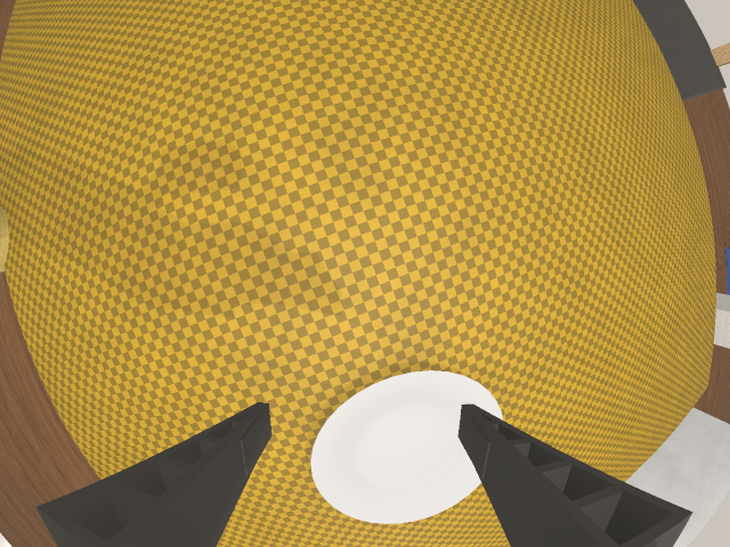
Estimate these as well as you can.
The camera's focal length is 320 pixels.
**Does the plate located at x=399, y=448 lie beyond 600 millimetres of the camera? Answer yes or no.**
no

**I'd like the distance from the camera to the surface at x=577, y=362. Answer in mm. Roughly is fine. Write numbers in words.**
three hundred twenty-four millimetres

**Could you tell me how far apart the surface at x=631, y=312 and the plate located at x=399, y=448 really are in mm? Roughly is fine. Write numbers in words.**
three hundred sixty-eight millimetres

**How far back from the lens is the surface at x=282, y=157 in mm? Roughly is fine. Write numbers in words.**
two hundred fifty-eight millimetres

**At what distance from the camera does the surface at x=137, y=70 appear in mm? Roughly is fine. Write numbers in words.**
two hundred twenty-four millimetres

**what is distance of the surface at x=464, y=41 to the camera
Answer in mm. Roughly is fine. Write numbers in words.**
two hundred sixty-eight millimetres

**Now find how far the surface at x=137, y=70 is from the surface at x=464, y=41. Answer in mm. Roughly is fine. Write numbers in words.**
three hundred fifty-seven millimetres

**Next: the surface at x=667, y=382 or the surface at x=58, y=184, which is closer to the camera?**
the surface at x=58, y=184

